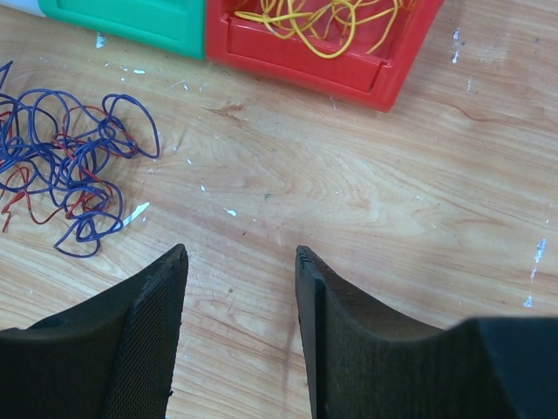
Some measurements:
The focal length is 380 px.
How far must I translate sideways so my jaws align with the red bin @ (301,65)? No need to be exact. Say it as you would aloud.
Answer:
three centimetres right
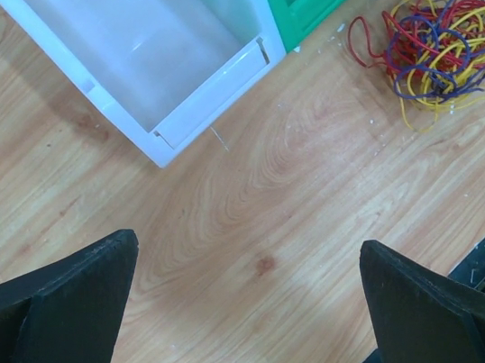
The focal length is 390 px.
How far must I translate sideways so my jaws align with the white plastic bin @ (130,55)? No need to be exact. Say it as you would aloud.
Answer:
nine centimetres left
